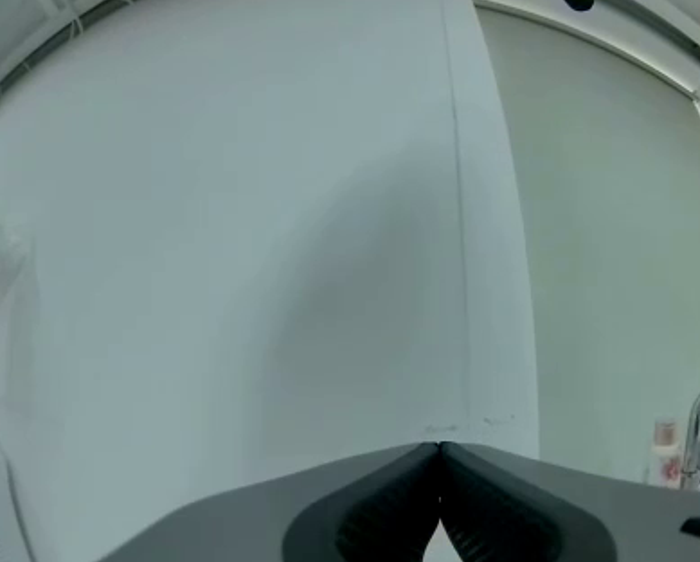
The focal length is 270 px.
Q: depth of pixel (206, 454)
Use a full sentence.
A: Pixel (206, 454) has a depth from the camera of 33.0 centimetres.
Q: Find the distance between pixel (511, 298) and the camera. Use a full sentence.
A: From the viewpoint of this photo, pixel (511, 298) is 32.1 centimetres away.
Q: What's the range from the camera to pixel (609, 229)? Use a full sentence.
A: The z-distance from the camera to pixel (609, 229) is 48.8 centimetres.
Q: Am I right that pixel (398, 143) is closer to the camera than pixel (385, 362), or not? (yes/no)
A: no
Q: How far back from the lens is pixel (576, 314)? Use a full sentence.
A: Pixel (576, 314) sits 44.2 centimetres from the camera.
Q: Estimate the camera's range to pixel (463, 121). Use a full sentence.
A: Seen from the camera, pixel (463, 121) lies at a depth of 42.6 centimetres.
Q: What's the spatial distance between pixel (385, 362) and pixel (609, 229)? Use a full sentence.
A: The segment joining pixel (385, 362) and pixel (609, 229) has a length of 67.4 centimetres.
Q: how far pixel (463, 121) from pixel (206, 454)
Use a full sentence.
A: The distance of pixel (463, 121) from pixel (206, 454) is about 65.4 centimetres.
